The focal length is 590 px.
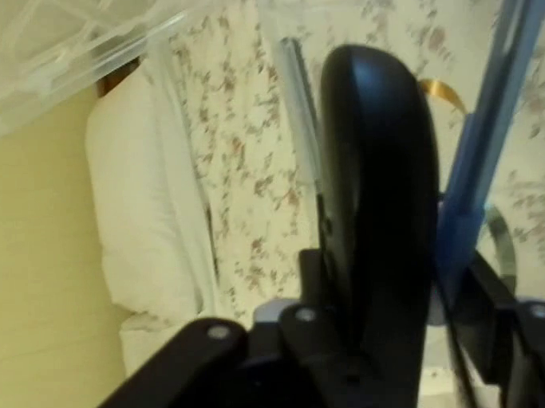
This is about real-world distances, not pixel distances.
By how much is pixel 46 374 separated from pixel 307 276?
166.0 cm

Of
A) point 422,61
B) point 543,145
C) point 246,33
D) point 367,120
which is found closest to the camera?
point 367,120

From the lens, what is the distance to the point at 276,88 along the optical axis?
1.034m

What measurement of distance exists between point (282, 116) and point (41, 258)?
3.080 ft

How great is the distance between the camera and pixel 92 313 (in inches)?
66.32

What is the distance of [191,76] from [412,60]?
770 millimetres

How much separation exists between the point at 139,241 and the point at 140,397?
139.1cm

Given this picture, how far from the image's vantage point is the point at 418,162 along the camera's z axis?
133 mm

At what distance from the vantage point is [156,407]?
96mm

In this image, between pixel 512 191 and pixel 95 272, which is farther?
pixel 95 272

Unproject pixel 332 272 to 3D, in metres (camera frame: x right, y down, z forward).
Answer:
(0.015, 0.017, 0.148)

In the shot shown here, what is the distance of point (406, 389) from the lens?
0.151 m

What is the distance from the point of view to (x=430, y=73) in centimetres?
68.3

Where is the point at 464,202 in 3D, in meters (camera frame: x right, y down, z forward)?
(0.049, 0.000, 0.149)

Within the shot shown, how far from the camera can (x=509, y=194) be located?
2.009 ft

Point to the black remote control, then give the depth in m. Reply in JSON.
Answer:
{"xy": [374, 161], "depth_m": 0.131}

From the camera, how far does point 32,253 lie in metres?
1.621

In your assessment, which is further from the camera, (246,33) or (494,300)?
(246,33)
